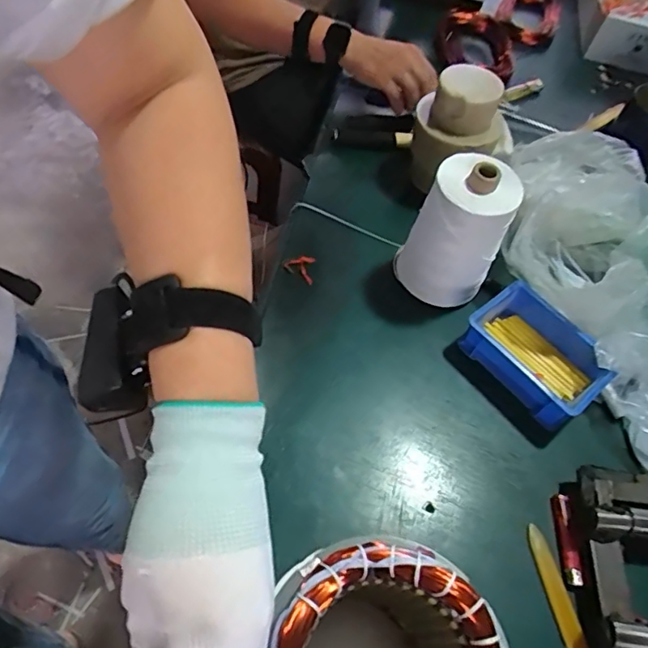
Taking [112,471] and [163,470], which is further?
[112,471]

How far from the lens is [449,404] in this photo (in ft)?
1.857

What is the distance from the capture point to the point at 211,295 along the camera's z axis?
27.9cm

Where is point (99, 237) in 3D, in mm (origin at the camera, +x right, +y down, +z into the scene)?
(-694, -266, 1618)

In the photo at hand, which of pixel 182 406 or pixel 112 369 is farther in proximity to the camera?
pixel 112 369

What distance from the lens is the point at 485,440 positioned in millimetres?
550

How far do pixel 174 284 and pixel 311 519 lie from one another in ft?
1.020

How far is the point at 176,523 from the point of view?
0.235m

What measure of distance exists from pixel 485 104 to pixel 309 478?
0.443 meters

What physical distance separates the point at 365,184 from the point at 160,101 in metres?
0.487

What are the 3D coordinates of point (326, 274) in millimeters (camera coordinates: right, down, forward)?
(2, -60, 643)

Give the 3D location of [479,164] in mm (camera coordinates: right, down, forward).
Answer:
(152, -156, 513)

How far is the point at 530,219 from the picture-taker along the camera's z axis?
61.2cm

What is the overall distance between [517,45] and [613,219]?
41.5 cm

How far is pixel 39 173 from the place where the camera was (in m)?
1.720

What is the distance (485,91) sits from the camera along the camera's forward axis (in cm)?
58.4

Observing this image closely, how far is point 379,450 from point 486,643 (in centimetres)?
24.9

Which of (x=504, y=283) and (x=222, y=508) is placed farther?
(x=504, y=283)

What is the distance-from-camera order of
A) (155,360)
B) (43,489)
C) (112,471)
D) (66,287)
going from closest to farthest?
(155,360)
(43,489)
(112,471)
(66,287)

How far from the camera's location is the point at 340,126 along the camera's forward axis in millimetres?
793

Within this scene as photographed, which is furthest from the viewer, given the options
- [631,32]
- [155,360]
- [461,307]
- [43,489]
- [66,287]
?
[66,287]

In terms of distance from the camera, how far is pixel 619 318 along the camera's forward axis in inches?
22.93

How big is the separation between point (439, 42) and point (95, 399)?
896 millimetres
